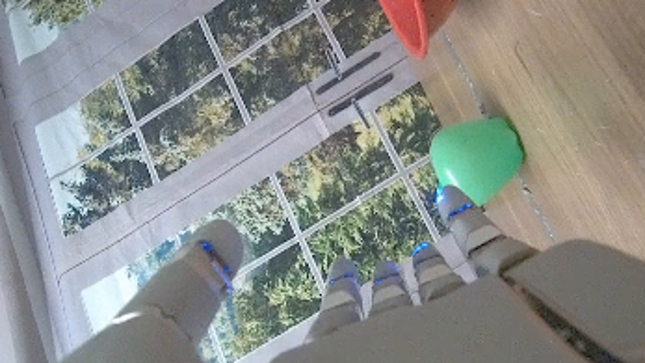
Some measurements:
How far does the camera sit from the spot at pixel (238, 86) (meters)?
Around 0.787 m.
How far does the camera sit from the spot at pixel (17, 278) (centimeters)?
Around 81.5 cm.
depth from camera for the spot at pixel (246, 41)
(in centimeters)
It's about 80.1 cm away.
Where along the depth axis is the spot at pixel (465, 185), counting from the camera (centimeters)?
The depth is 32.9 cm.
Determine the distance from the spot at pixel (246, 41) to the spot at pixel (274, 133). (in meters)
Roughly 0.175 m in a straight line.
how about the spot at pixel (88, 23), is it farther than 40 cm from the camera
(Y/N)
Y.
